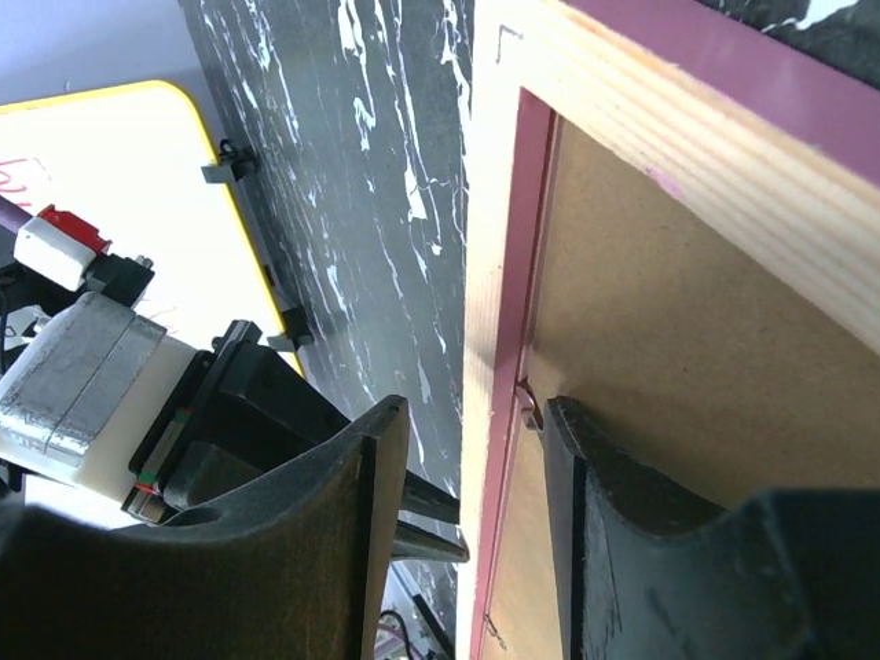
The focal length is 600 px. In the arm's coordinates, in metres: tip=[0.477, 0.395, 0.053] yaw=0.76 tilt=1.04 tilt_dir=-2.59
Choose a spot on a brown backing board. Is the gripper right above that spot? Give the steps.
Brown backing board: pixel (732, 385)
Going straight down, the gripper lands at: (535, 379)
Gap right in the picture ~ 0.051 m
Gap up in the picture ~ 0.040 m
Picture right, in the arm's axes = (cos(yaw), sin(yaw)) = (cos(0.76), sin(0.76)) = (0.725, 0.689)
Picture up, in the arm's axes = (-sin(yaw), cos(yaw)) = (-0.689, 0.725)
Move = gap right * picture right + gap up * picture up = 0.051 * (0.725, 0.689) + 0.040 * (-0.689, 0.725) = (0.009, 0.064) m
Goal = tip + move = (0.477, 0.395) + (0.009, 0.064) = (0.486, 0.459) m
Distance to move = sqrt(0.009**2 + 0.064**2) = 0.065 m
Lined up (within 0.02 m)? 0.065 >= 0.02, so no
